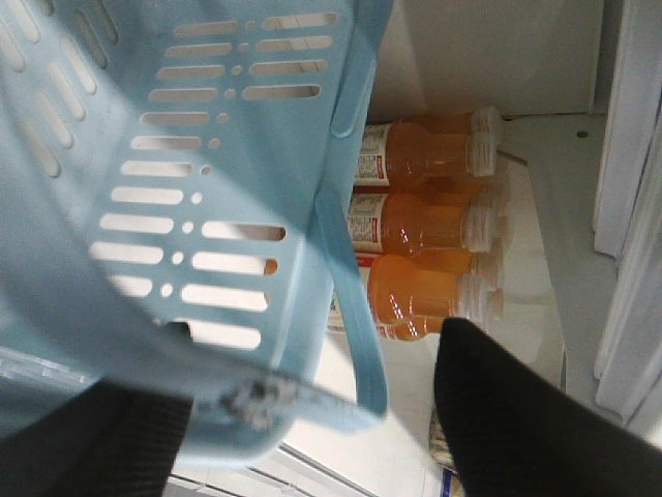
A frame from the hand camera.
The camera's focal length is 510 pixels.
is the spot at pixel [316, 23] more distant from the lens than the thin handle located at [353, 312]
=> Yes
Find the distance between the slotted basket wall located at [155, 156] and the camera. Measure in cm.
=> 29.8 centimeters, roughly.
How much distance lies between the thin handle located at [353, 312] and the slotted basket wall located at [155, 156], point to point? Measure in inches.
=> Straight line: 6.2 inches.
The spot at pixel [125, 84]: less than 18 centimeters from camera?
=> No
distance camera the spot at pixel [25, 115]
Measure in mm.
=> 259 millimeters from the camera.
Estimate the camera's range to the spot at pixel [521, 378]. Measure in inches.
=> 3.5 inches, roughly.
